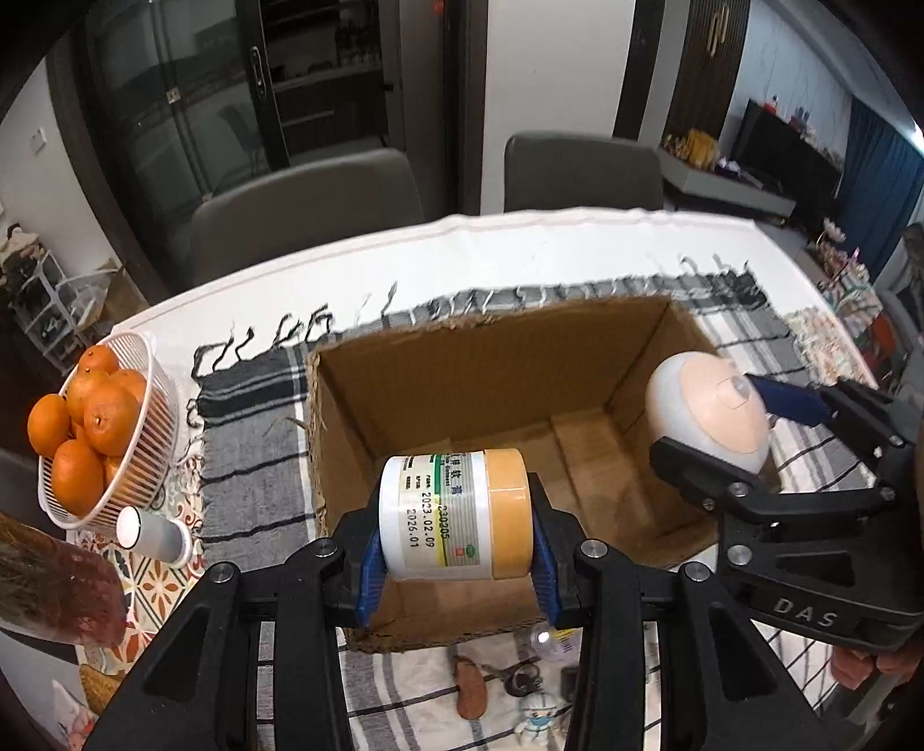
From this photo, how wide is the yellow lid? Use meters. Tell me briefly. Probably around 0.011 m.
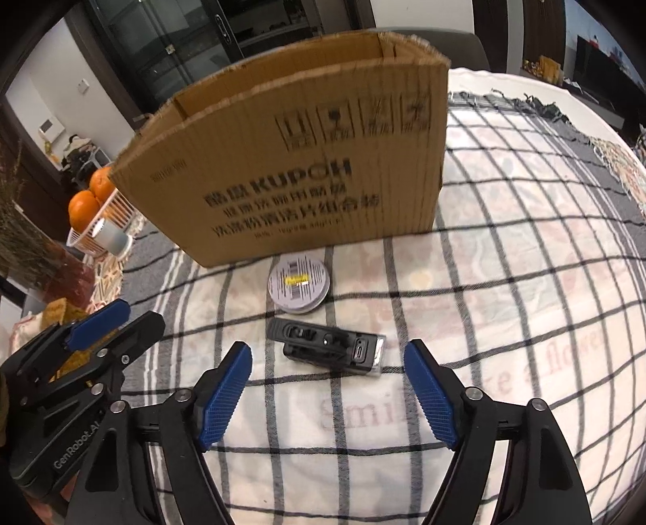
From this photo, how wide is the round tin? Use meters. Tell me briefly. Probably around 0.051 m.
